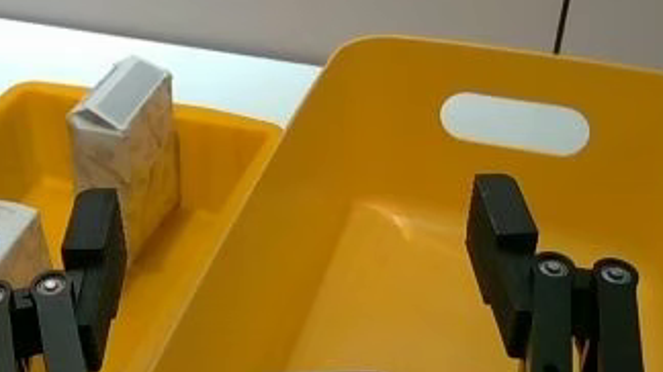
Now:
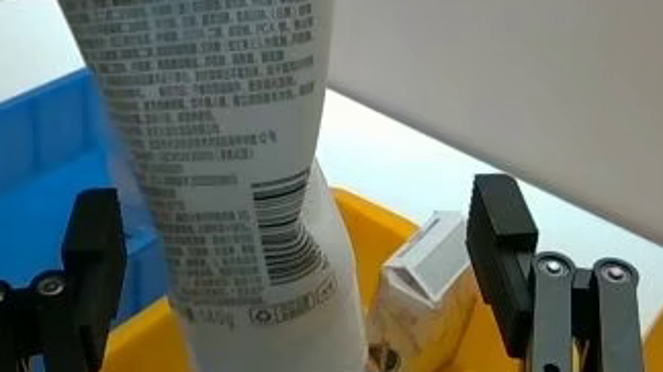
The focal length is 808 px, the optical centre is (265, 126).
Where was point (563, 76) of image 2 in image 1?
out of view
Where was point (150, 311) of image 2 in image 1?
out of view
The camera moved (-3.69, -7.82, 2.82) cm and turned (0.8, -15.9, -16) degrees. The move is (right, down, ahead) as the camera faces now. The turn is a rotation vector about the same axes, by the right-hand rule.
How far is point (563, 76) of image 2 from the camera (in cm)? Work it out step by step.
Match in image 1: out of view, so can't triangulate
Depth by eye ~ 57.7 cm
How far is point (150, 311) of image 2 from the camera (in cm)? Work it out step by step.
Match in image 1: out of view, so can't triangulate
Depth by eye ~ 40.2 cm
